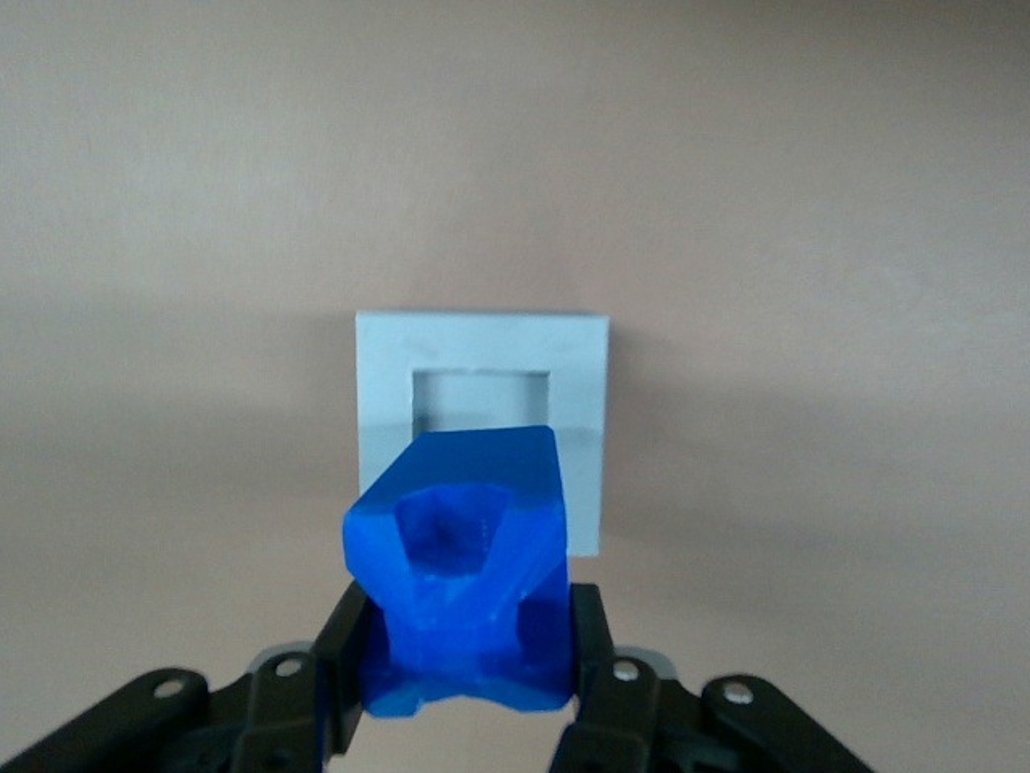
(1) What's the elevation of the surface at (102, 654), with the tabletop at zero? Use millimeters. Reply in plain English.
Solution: Relative to the tabletop, the height of the surface at (102, 654) is 0 mm.
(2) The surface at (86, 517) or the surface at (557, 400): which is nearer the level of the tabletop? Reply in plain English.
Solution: Of the surface at (86, 517) and the surface at (557, 400), the surface at (86, 517) is lower.
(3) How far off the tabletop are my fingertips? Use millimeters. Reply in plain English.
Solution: To bring its tips level with the tabletop, the hand must descend 157 mm.
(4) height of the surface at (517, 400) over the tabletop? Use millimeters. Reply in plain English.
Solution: Measured up from the tabletop, the surface at (517, 400) is at 69 mm.
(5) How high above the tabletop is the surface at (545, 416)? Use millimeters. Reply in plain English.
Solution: Measured up from the tabletop, the surface at (545, 416) is at 74 mm.
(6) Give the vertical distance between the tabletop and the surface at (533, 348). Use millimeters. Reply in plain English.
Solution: Measured up from the tabletop, the surface at (533, 348) is at 80 mm.
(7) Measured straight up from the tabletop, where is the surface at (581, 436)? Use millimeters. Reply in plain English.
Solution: The surface at (581, 436) is 80 mm above the tabletop.
